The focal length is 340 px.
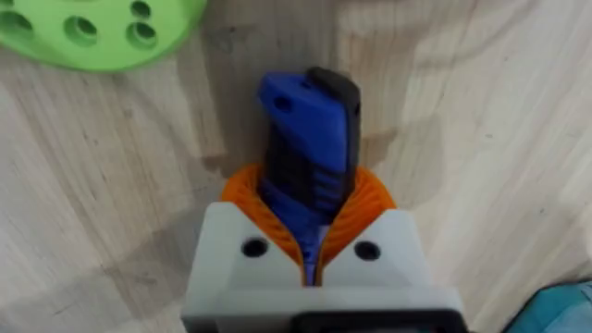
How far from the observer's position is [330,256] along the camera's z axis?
13.6cm

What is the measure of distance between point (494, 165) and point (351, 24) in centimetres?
13.7

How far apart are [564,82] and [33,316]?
1.191 ft

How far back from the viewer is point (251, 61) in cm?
15.1

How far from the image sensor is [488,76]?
0.18 m

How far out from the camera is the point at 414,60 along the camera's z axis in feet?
0.54

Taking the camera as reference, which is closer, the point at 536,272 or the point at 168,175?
the point at 168,175

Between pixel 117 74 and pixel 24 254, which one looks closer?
pixel 117 74

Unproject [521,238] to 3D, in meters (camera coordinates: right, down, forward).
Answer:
(0.178, 0.061, 0.271)

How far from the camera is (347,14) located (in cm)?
14.6

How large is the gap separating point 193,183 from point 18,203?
0.09 metres

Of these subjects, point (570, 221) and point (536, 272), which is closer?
point (570, 221)

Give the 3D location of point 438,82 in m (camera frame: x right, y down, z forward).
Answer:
(0.071, -0.041, 0.174)

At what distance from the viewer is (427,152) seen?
20.1cm

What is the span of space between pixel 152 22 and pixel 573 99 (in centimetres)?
22.3

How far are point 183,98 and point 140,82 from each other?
0.75 inches

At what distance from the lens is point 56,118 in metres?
0.15

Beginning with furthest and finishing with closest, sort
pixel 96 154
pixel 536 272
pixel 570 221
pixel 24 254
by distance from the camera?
pixel 536 272 > pixel 570 221 > pixel 24 254 > pixel 96 154

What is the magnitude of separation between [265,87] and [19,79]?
101 mm

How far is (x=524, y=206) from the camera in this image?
0.25 metres

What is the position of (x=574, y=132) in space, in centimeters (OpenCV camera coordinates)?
(17.2, -1.8, 21.1)

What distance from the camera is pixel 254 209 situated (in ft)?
0.52

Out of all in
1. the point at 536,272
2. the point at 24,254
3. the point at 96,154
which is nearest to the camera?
the point at 96,154
